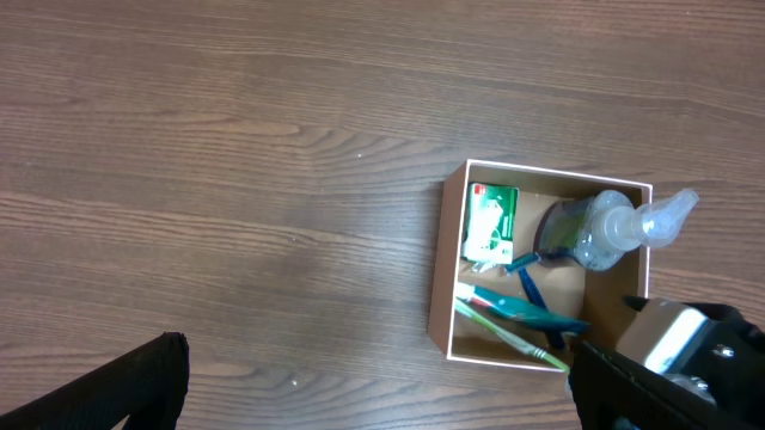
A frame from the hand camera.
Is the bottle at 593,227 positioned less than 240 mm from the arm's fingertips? no
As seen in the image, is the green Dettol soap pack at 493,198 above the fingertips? yes
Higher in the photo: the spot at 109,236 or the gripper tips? the spot at 109,236
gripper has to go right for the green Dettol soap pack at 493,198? yes
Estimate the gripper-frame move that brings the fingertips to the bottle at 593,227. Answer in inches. right by 7.6 in, then down by 3.7 in, then forward by 9.7 in
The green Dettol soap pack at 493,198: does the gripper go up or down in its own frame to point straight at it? down
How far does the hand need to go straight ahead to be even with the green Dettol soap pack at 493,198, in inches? 13.0 in
